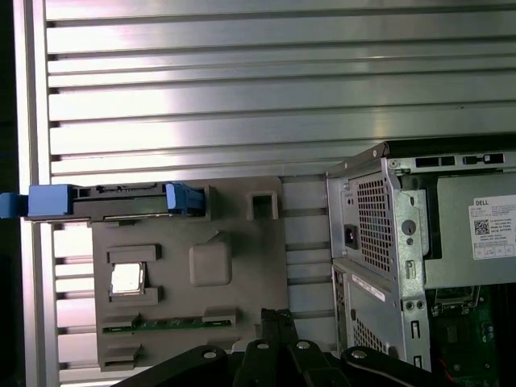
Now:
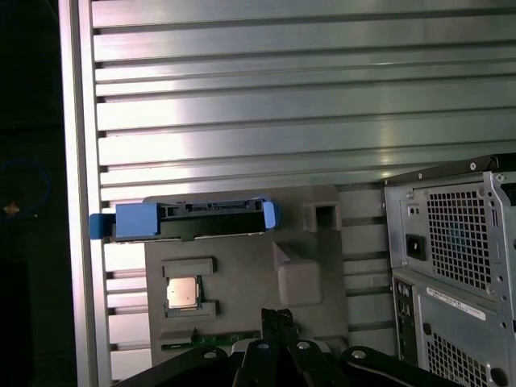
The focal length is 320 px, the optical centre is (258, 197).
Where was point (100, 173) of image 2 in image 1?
[51, 162]
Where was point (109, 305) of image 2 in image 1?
[57, 290]
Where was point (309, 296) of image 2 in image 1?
[216, 276]
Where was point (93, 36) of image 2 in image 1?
[46, 29]
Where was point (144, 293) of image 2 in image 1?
[91, 279]
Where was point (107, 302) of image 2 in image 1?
[56, 287]
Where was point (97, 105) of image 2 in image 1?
[49, 96]
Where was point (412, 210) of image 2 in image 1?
[349, 201]
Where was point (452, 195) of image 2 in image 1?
[372, 184]
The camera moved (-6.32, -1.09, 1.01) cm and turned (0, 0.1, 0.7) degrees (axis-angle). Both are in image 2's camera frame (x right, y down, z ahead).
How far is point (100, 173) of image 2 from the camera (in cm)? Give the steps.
Same point in image 1: (51, 162)
Lens distortion: small
Corrected for the turn = (51, 162) rotated by (0, -0.1, -0.7) degrees = (50, 164)
Shift in x = 50 - 100 = -50 px
Pixels from centre = 50 - 258 = -208 px
Depth = (focal length · move right - pixels from centre · move ahead) / shift = (320 · (-6.32) - (-208) · 1.01) / (-50) = (-2022.4 - (-210.08)) / (-50) = -1812.32 / (-50) = 36.2 cm
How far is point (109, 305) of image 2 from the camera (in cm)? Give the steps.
Same point in image 1: (57, 290)
Lens distortion: small
Corrected for the turn = (57, 290) rotated by (0, -0.1, -0.7) degrees = (57, 293)
Shift in x = 57 - 109 = -52 px
Pixels from centre = 57 - 258 = -201 px
Depth = (focal length · move right - pixels from centre · move ahead) / shift = (320 · (-6.32) - (-201) · 1.01) / (-52) = (-2022.4 - (-203.01)) / (-52) = -1819.39 / (-52) = 35.0 cm
